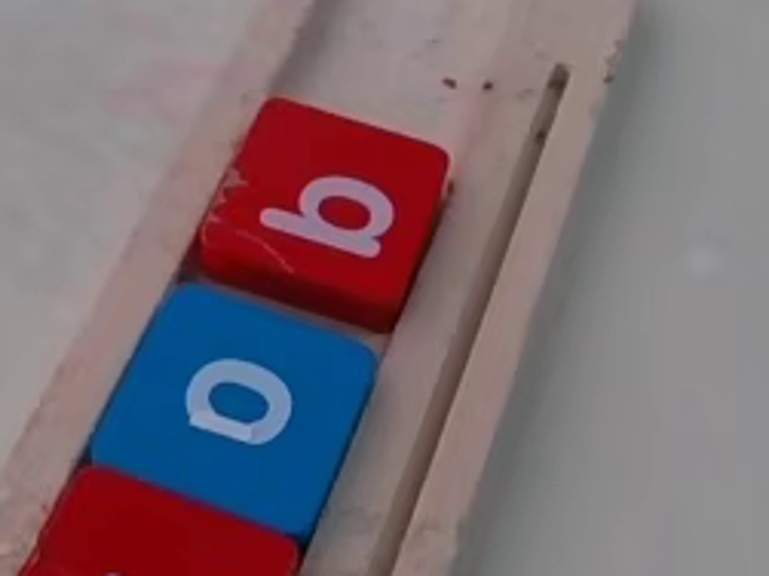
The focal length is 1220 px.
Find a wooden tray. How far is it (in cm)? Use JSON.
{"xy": [439, 26], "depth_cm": 21.4}
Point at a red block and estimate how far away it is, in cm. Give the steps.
Location: (323, 216)
Endpoints: (229, 180), (424, 245)
Apparent size = sqrt((424 - 229)**2 + (245 - 180)**2) = 206 px
True size ~ 3.1 cm
Depth = focal length * true size / apparent size = 1220 * 3.1 / 206 = 18.4 cm
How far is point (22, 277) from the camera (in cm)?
18.7
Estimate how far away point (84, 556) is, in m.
0.154
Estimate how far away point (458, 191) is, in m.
0.194
